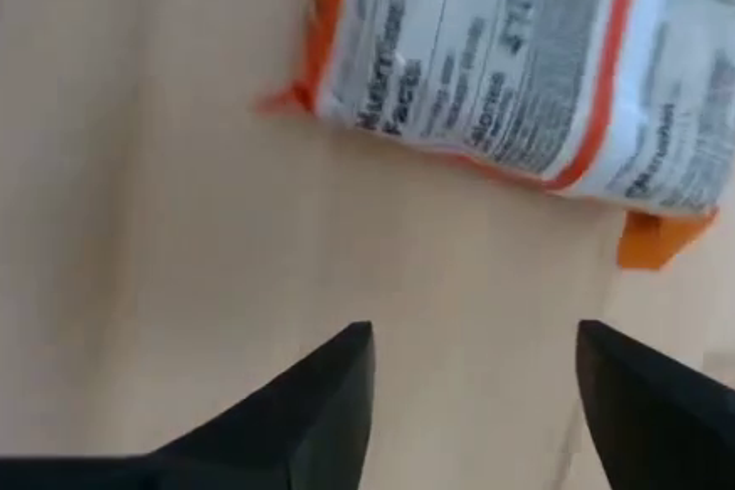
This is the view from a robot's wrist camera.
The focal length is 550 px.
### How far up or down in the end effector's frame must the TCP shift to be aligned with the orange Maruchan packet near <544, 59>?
Up 5.3 centimetres.

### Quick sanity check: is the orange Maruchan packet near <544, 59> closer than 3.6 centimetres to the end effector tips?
No.

